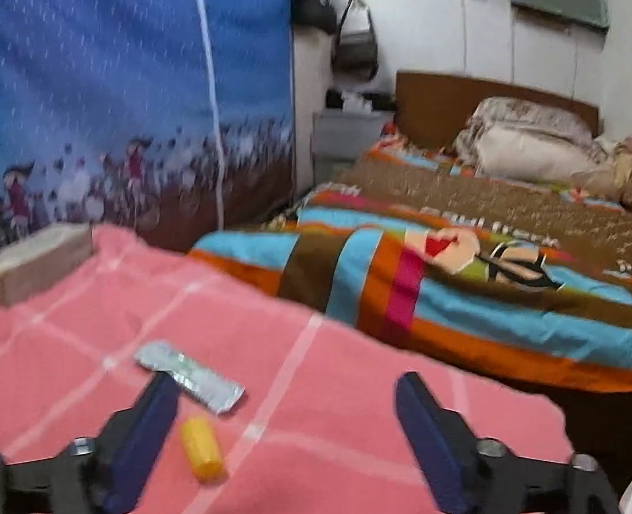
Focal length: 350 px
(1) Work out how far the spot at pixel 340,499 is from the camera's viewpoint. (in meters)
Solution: Around 0.125 m
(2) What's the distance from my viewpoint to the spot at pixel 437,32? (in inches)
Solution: Around 76.7 in
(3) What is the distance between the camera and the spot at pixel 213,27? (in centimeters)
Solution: Around 101.7 cm
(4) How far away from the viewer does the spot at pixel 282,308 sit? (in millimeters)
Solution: Around 262 mm
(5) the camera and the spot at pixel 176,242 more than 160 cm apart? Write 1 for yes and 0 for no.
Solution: 0
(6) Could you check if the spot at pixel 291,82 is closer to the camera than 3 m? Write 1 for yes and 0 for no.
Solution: 1
